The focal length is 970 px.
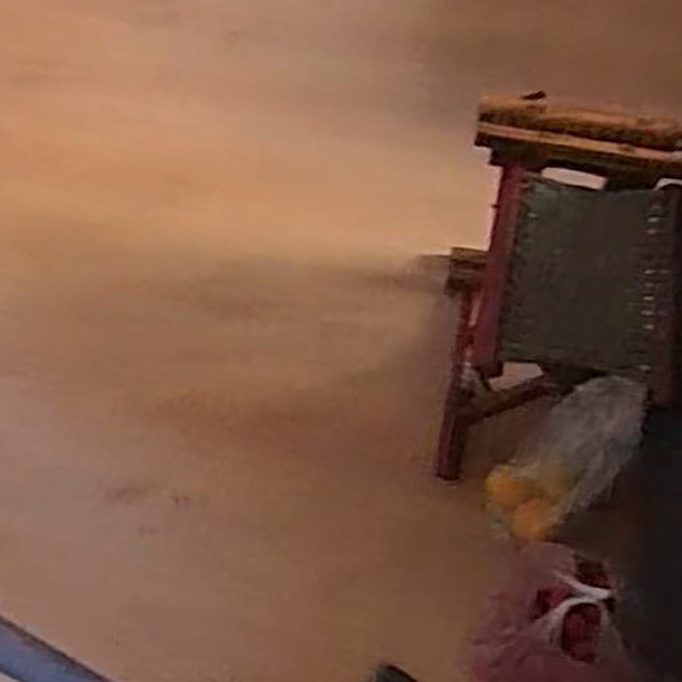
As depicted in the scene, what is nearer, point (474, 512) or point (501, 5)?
point (474, 512)

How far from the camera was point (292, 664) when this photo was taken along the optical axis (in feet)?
3.89

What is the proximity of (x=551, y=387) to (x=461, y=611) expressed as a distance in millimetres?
314

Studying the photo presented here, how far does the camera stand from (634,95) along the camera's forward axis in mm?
1809

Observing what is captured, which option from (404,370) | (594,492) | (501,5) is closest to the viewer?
(594,492)

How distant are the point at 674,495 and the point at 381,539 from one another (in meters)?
0.37

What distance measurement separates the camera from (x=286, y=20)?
1.81m

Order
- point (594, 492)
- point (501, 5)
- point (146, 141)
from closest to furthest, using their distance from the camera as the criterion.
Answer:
point (594, 492), point (146, 141), point (501, 5)

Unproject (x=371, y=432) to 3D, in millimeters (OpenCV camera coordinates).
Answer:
(44, 132, 1386)

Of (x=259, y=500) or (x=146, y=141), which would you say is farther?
(x=146, y=141)

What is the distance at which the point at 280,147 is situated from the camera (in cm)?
168.7

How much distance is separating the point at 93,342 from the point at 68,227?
0.723ft

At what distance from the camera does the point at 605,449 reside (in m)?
1.23

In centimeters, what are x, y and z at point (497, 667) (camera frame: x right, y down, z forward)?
(19.5, 40.6, 119.3)

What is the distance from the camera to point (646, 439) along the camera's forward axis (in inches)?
47.16

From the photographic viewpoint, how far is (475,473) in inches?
51.75

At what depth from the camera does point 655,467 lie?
118.9 centimetres

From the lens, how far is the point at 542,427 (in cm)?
127.5

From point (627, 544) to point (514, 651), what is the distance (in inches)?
7.57

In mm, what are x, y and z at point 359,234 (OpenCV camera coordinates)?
(30, -171, 1568)

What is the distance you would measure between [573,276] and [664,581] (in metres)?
0.39

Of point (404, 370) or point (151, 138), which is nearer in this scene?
point (404, 370)

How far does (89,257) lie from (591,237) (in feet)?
2.52
